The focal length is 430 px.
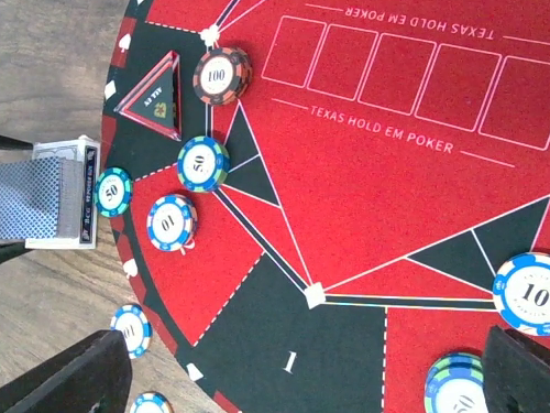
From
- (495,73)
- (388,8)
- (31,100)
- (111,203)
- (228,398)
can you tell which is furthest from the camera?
(31,100)

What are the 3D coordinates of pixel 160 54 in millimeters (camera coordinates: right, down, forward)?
(-92, -122, 346)

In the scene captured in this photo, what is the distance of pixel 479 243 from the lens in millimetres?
227

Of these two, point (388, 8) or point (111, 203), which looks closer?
point (388, 8)

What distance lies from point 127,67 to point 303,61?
162 millimetres

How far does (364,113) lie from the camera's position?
0.26m

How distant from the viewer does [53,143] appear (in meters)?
0.37

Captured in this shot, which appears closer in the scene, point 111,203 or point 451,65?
point 451,65

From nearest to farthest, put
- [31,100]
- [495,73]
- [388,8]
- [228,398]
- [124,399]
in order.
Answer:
[124,399]
[495,73]
[388,8]
[228,398]
[31,100]

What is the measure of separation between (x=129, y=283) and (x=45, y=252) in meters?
0.10

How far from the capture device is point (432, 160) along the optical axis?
9.52 inches

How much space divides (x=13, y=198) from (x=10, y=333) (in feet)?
0.44

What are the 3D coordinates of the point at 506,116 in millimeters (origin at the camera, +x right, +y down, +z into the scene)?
(126, -49, 225)

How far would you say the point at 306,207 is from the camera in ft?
0.91

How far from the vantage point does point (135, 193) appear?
13.58 inches

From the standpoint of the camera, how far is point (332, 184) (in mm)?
269

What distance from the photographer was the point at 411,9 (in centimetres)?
25.4

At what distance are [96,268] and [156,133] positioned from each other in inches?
4.83

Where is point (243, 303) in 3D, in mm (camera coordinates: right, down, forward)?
(-21, 65, 292)

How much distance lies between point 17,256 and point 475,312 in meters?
0.35

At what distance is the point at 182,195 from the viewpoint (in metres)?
0.32

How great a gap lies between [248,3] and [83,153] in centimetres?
17.7

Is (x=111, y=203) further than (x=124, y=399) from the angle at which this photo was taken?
Yes
